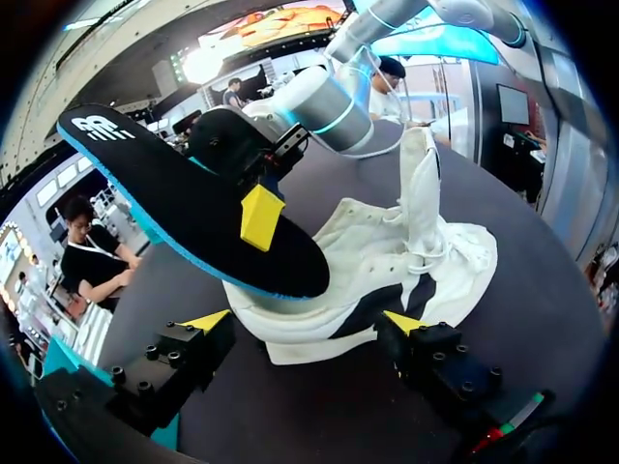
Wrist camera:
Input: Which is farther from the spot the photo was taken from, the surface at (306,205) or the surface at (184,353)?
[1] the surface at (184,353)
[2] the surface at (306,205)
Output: [2] the surface at (306,205)
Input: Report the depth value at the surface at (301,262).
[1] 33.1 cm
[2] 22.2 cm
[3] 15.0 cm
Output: [3] 15.0 cm
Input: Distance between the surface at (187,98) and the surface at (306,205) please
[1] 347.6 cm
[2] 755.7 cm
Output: [2] 755.7 cm
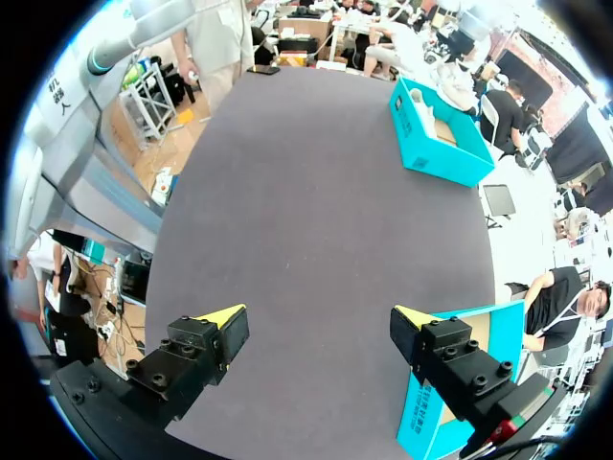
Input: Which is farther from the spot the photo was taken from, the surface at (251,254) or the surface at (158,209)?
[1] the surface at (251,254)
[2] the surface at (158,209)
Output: [2] the surface at (158,209)
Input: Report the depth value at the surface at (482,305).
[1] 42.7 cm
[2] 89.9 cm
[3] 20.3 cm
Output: [1] 42.7 cm
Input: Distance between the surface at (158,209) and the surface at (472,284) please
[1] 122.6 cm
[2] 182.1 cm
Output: [1] 122.6 cm
